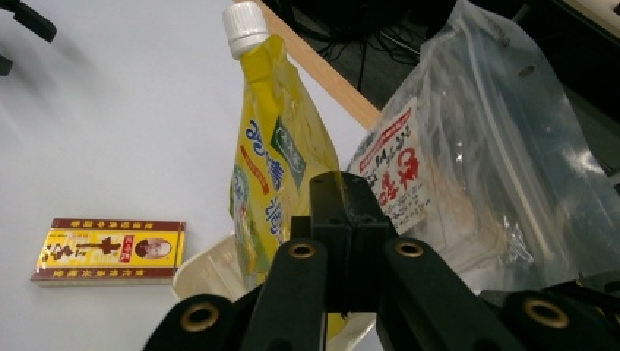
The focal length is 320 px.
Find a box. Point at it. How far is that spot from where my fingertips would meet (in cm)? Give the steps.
Where the fingertips would meet: pixel (334, 200), depth ~ 11.2 cm
Box: pixel (97, 252), depth ~ 29.5 cm
Forward = object depth - fingertip depth = 29.5 - 11.2 = 18.3 cm
Right of the fingertips ~ -20.7 cm
Down from the fingertips ~ 6.3 cm
Straight-line distance = sqrt(forward**2 + right**2 + down**2) = sqrt(18.3**2 + (-20.7)**2 + 6.3**2) = 28.3 cm
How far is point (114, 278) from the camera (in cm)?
28.8
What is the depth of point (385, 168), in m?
0.253
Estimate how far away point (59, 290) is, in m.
0.292
